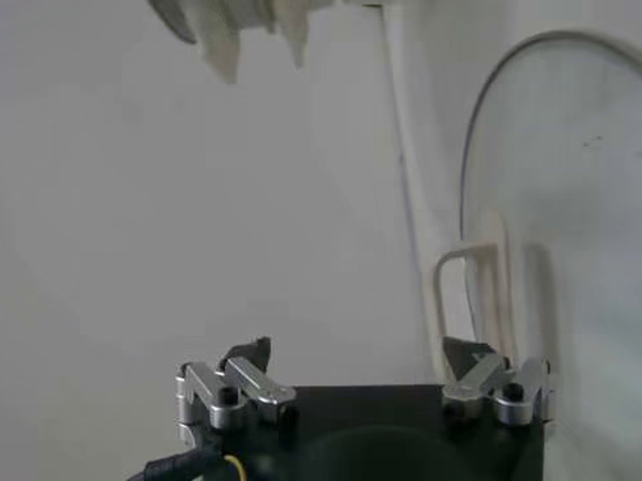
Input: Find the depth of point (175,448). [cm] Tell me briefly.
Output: About 69.0 centimeters.
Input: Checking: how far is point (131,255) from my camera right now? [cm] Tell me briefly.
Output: 67.0 centimeters.
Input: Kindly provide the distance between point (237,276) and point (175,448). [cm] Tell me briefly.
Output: Best guess: 29.8 centimeters.
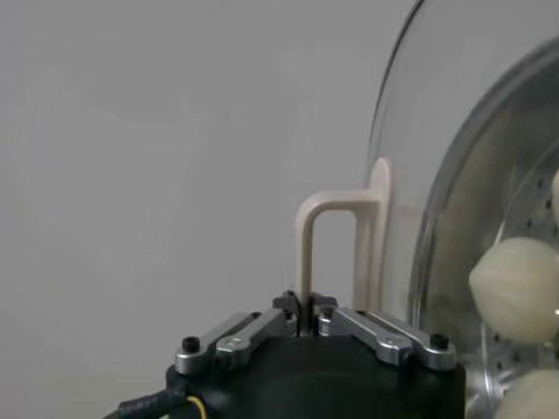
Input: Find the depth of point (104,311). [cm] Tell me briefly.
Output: About 54.9 centimeters.
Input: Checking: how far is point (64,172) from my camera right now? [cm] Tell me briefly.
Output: 53.7 centimeters.
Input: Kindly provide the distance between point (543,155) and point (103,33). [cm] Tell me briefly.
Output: Best guess: 55.7 centimeters.
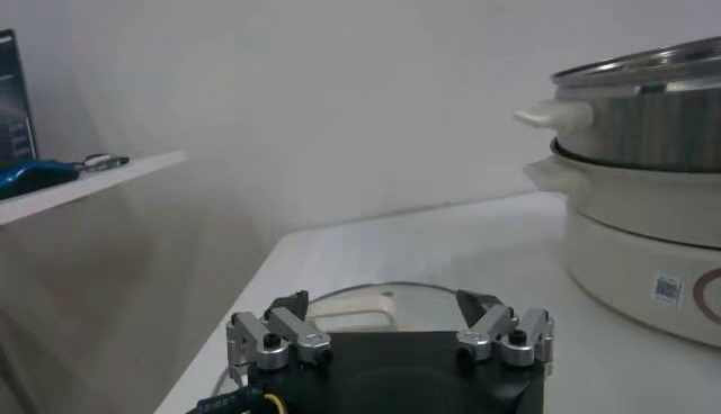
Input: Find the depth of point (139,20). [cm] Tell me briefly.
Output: About 65.8 centimeters.
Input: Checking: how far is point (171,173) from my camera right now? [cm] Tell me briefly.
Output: 74.3 centimeters.
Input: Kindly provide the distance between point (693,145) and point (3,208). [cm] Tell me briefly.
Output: Best guess: 57.2 centimeters.
